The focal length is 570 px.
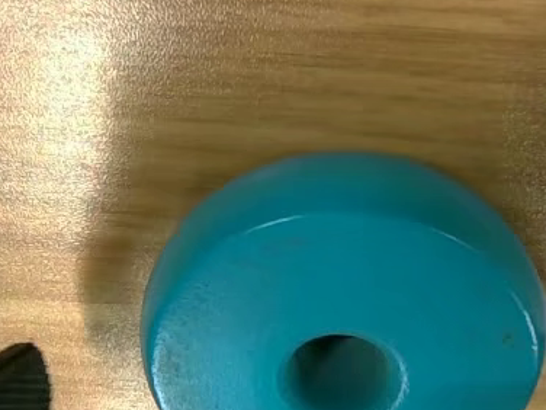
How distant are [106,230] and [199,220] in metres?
0.025

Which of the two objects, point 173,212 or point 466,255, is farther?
point 173,212

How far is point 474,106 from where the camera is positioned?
0.274 ft

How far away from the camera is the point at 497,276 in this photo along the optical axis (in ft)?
0.241

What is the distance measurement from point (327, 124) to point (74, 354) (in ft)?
0.225

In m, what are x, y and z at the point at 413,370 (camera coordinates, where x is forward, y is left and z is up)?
(0.081, -0.020, -0.023)

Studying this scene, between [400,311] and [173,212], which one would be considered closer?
[400,311]

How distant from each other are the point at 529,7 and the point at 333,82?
30mm

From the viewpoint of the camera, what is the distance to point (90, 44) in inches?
3.35

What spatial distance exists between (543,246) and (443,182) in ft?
0.081

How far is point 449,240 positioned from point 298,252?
20 mm

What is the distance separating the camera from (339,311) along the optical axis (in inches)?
3.07

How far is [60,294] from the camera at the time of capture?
0.108 m

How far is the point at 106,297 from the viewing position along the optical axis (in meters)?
0.107

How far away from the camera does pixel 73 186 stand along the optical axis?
3.81 inches

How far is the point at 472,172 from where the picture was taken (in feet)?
0.291

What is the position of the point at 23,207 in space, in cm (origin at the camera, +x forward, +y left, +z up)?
(10.0, 4.3, 0.0)

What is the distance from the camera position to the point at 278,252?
0.246ft

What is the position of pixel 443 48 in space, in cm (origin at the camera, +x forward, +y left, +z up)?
(8.0, -2.5, 2.3)

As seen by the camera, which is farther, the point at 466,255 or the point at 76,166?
the point at 76,166

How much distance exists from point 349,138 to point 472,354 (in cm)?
3.6
